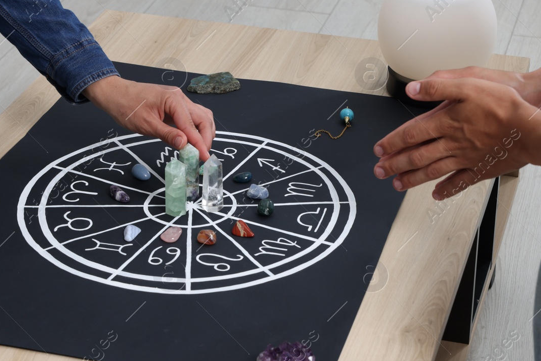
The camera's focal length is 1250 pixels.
In the real world, the longest dimension of the small green crystal tower at pixel [175, 188] is about 0.07m.
In this photo, of the white spherical lamp at pixel [434, 26] and the black zodiac mat at pixel [182, 285], the one closer to the camera is the black zodiac mat.
The real-world distance between the small green crystal tower at pixel [175, 188] and the black zodiac mat at pixel [182, 285] is approximately 0.15m.
